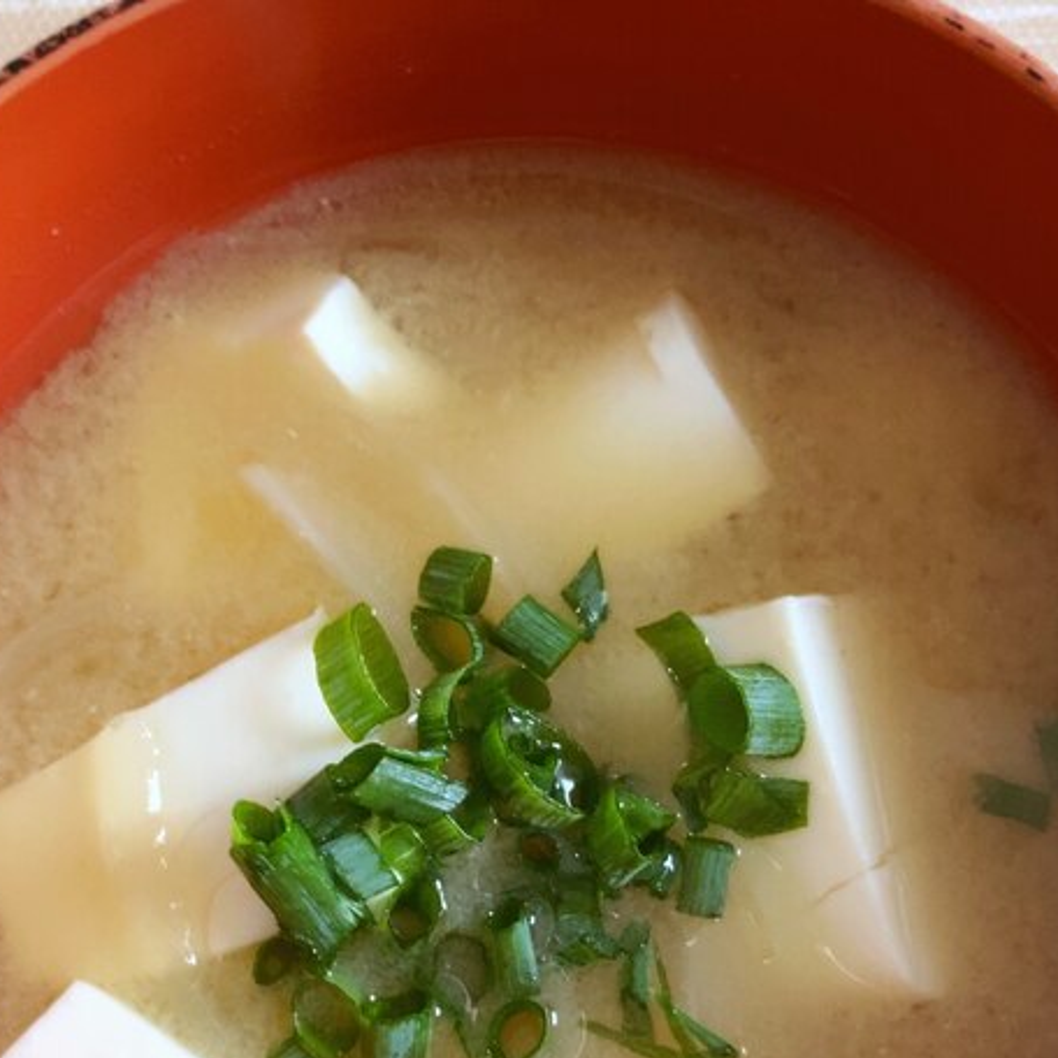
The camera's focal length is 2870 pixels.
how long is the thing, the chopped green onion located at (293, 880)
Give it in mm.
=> 11 mm
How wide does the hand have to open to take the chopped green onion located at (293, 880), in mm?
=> 5 mm
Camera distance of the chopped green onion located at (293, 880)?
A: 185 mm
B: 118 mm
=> A: 185 mm
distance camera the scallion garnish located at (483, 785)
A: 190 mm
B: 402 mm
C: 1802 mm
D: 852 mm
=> A: 190 mm
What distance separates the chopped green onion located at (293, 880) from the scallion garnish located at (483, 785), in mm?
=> 15 mm
